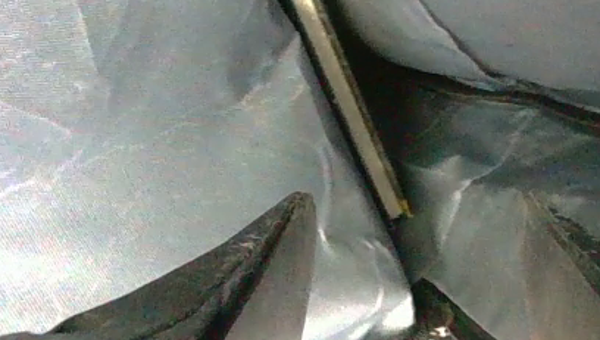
**Question:** Does the surface at (x=231, y=155) fall at a range of less than 400 millimetres from the camera?
**Answer:** yes

**Question:** Does the surface at (x=265, y=140) fall at a range of less than 100 millimetres from the camera?
**Answer:** no

**Question:** Does the surface at (x=330, y=69) fall at a range of less than 100 millimetres from the camera?
**Answer:** no

**Question:** Does the surface at (x=233, y=78) fall at a range of less than 400 millimetres from the camera?
**Answer:** yes

**Question:** Does the surface at (x=136, y=240) fall at a range of less than 100 millimetres from the camera?
**Answer:** no

